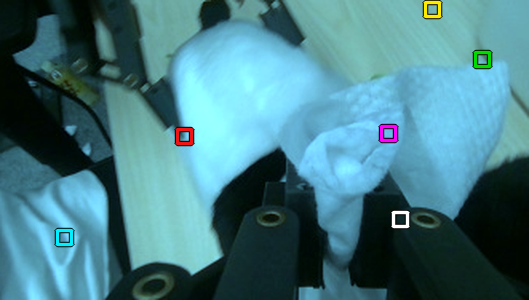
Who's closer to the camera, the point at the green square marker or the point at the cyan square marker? point at the green square marker
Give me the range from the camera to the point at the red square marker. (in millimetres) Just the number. 175
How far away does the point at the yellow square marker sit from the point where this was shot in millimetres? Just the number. 311
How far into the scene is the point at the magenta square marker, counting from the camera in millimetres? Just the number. 75
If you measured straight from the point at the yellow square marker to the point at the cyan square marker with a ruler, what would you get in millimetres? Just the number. 424
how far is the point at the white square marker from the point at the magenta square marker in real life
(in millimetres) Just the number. 19
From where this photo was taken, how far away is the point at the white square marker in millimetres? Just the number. 68
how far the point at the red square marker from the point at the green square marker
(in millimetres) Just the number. 257
